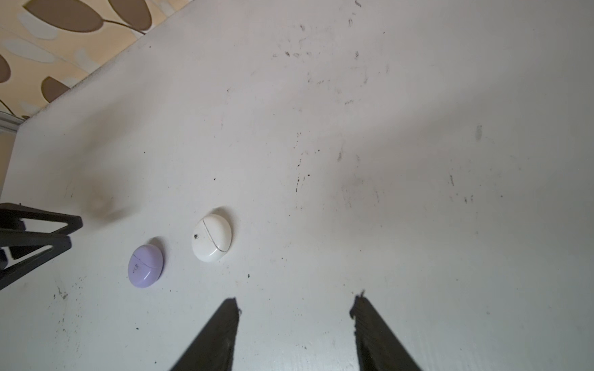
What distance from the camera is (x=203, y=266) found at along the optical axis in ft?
0.893

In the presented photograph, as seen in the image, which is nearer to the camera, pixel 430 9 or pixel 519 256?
pixel 519 256

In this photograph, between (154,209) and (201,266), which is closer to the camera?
(201,266)

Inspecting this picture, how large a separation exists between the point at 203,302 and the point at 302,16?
358mm

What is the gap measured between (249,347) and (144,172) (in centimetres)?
28.7

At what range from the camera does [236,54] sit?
0.333 m

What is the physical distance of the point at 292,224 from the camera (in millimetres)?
240

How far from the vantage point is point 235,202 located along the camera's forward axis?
10.82 inches

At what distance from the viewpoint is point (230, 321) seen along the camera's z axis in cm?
8.6

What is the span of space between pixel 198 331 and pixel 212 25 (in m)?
0.421

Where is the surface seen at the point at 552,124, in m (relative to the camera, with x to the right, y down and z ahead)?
(0.197, -0.044, 0.176)

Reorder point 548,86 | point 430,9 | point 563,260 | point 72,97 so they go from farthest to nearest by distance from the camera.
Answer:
1. point 72,97
2. point 430,9
3. point 548,86
4. point 563,260

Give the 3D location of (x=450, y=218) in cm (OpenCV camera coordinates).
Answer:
(12.6, 2.5, 18.8)

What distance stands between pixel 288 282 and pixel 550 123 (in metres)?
0.251

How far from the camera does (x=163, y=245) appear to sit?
12.02 inches

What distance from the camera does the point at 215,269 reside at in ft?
0.869

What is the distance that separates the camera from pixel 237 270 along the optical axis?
0.253 metres

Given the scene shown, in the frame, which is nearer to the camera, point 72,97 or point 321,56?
point 321,56

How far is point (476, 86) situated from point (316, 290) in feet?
0.739

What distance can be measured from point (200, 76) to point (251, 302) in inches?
12.48

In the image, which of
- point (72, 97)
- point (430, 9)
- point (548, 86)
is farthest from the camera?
point (72, 97)

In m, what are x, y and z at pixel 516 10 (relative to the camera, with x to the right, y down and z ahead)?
(0.197, -0.148, 0.202)

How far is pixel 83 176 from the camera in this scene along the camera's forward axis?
1.386ft
